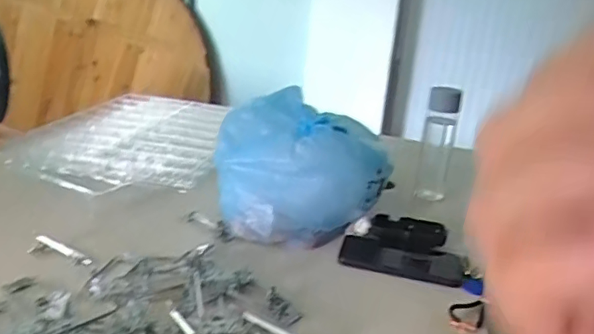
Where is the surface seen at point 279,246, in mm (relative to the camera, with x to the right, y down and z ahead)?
(-24, 113, 747)

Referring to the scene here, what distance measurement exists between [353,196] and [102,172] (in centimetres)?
40.1

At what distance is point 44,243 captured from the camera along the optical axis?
2.178ft

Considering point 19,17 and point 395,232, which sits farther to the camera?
point 19,17

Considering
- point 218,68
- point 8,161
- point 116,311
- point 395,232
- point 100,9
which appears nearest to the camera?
point 116,311

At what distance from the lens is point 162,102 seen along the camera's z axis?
1.141 metres

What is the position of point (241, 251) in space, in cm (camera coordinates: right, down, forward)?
(-7.7, 11.7, 73.3)

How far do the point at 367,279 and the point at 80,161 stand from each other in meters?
0.504

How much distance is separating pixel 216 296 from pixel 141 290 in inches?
3.57

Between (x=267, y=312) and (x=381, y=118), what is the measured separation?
2.385 meters

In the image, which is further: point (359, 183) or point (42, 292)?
point (359, 183)

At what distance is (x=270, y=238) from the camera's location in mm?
748

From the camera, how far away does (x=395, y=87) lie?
242.9cm

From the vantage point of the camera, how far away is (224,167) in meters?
0.797

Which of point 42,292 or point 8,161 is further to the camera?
point 8,161

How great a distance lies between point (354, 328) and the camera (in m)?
0.627

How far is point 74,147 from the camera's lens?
3.042 feet

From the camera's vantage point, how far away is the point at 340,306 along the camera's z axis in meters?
0.651

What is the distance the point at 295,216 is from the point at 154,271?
21.3cm

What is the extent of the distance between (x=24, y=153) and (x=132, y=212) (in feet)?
0.874

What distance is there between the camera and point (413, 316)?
2.152 feet

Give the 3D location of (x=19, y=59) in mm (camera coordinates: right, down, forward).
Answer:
(-1137, -441, 2164)

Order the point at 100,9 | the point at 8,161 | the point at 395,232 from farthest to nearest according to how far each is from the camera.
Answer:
the point at 100,9
the point at 8,161
the point at 395,232
